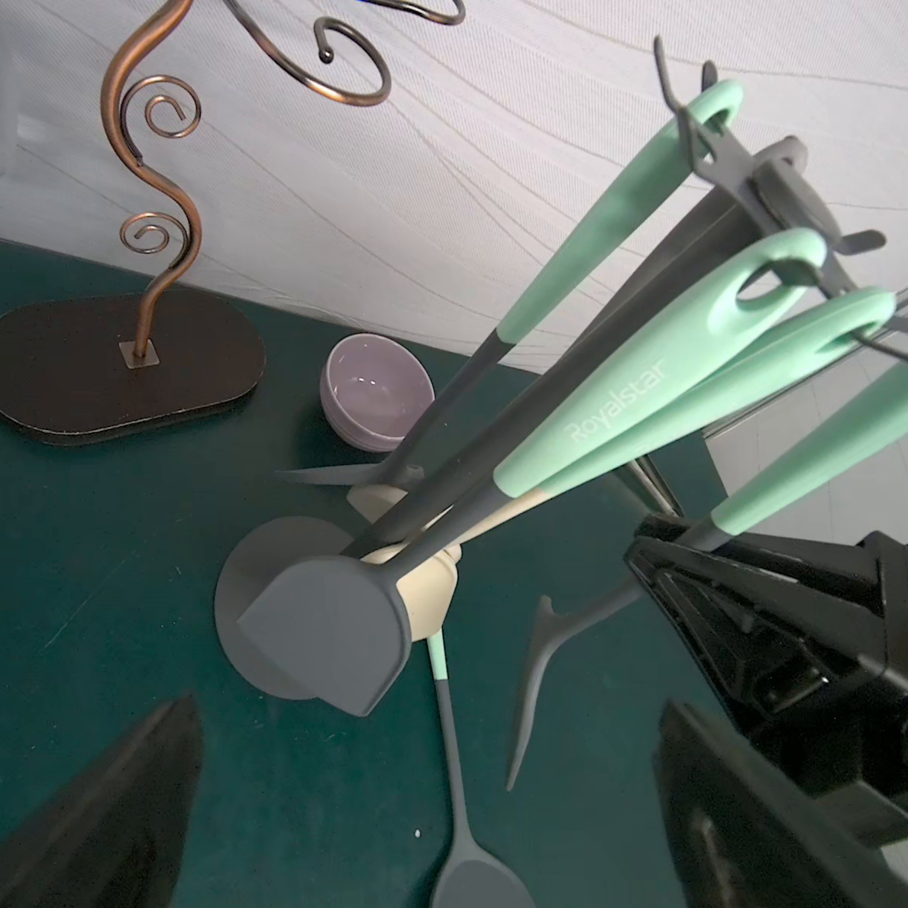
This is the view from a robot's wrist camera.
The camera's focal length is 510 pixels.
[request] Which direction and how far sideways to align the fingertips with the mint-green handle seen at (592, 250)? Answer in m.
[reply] 0.048 m to the right
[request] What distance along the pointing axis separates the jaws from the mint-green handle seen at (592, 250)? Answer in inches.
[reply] 3.8 in
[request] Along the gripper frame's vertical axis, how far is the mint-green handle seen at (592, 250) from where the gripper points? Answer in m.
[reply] 0.067 m up
